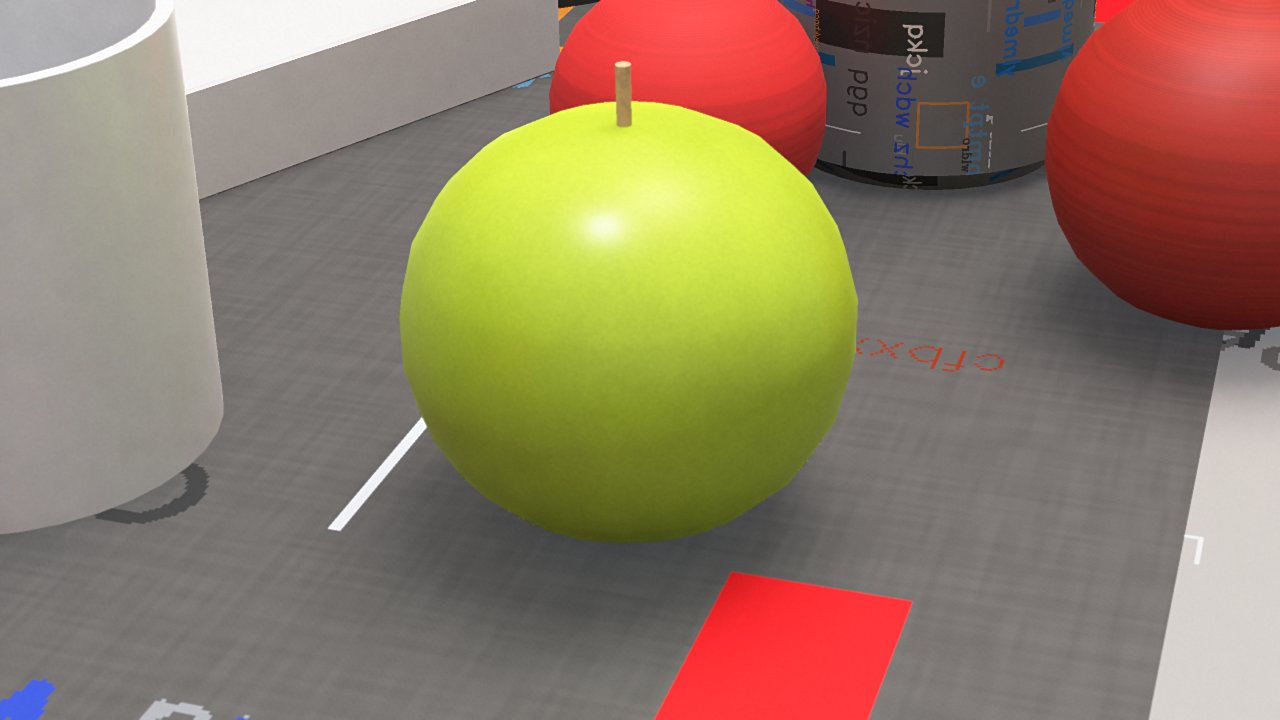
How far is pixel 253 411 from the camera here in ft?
1.34

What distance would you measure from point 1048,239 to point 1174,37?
0.256 feet

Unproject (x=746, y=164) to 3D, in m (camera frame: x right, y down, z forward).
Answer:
(0.017, -0.031, 0.340)

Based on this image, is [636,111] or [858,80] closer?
[636,111]

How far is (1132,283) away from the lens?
1.358ft

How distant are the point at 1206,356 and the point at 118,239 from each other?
208mm

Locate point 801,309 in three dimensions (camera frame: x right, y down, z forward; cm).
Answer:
(2.5, -0.8, 33.4)

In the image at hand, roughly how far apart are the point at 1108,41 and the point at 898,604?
0.425 feet

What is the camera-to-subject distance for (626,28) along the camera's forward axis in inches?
17.54

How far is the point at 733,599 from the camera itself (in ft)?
1.15

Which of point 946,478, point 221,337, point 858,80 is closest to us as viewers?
point 946,478

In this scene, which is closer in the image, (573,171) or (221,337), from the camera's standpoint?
(573,171)

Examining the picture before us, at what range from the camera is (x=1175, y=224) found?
1.305 feet

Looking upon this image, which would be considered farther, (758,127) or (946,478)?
(758,127)

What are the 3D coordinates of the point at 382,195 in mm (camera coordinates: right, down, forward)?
(-60, -38, 499)

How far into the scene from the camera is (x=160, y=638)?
0.34 meters

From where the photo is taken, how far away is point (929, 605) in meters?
0.35

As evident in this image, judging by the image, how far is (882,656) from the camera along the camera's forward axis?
33.5 cm

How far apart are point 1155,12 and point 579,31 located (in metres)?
0.12

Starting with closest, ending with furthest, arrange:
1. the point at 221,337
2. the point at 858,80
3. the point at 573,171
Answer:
the point at 573,171 < the point at 221,337 < the point at 858,80

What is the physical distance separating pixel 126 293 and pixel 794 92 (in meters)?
0.15

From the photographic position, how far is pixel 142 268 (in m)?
0.37

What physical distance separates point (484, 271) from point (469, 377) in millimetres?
17
